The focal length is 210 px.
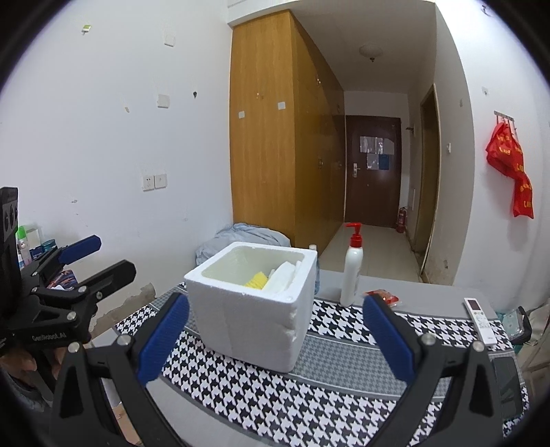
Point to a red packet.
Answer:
(383, 296)

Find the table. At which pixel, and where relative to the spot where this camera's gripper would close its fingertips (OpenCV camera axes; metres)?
(429, 292), offset (0.441, 0.131, 0.341)

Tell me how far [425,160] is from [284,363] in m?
2.821

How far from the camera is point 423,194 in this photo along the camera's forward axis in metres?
2.203

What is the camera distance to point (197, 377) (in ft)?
0.922

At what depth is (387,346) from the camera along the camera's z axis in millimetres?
76

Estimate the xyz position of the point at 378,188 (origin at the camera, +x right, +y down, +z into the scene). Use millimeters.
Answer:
(1860, -828, 3435)

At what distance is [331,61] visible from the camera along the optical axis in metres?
2.029

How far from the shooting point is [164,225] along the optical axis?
1.221m

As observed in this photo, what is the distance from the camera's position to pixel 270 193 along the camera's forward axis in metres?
1.626

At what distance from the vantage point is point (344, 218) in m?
3.888

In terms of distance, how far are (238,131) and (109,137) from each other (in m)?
1.056

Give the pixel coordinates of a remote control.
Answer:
(479, 320)

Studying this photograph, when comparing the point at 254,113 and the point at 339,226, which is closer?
the point at 254,113

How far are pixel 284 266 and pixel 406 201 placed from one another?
3746 mm

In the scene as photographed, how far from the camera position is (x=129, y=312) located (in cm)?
99.8

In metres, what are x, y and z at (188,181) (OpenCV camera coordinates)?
(-0.602, -0.365, 1.344)

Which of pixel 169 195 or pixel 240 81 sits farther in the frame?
pixel 240 81

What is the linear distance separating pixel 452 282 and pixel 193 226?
1918mm

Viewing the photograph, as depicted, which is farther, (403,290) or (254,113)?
(254,113)
